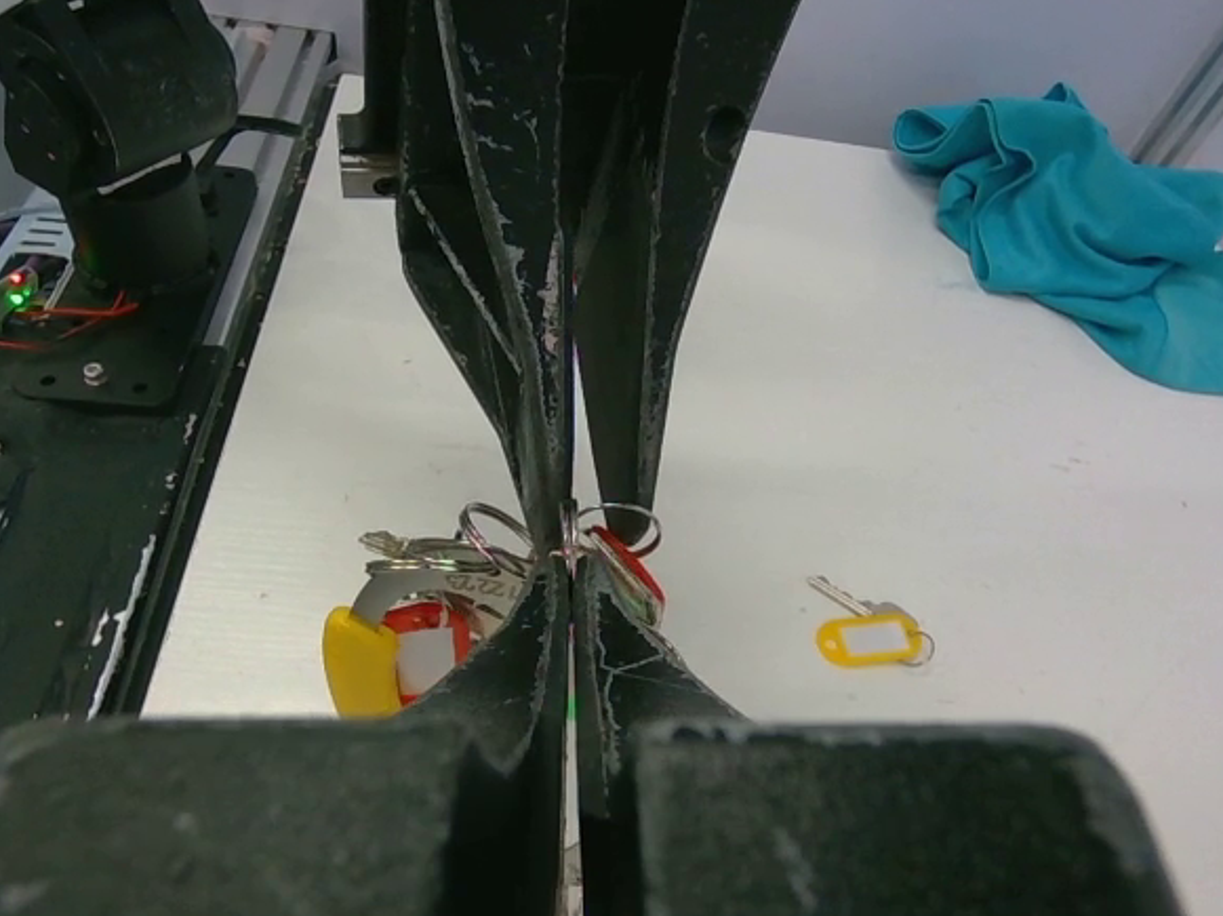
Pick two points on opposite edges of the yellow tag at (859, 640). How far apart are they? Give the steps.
Real span ~ 4.9 cm
Edges: (817, 645), (922, 635)
Span in the image = sqrt((922 - 817)**2 + (645 - 635)**2) = 105 px
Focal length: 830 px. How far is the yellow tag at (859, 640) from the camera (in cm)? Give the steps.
Distance from the camera = focal length * real span / span in the image = 830 * 4.9 / 105 = 38.7 cm
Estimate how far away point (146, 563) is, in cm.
33.3
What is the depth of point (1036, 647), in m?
0.38
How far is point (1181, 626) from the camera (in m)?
0.40
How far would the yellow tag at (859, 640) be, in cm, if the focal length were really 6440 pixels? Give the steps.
Distance from the camera = focal length * real span / span in the image = 6440 * 4.9 / 105 = 300.5 cm
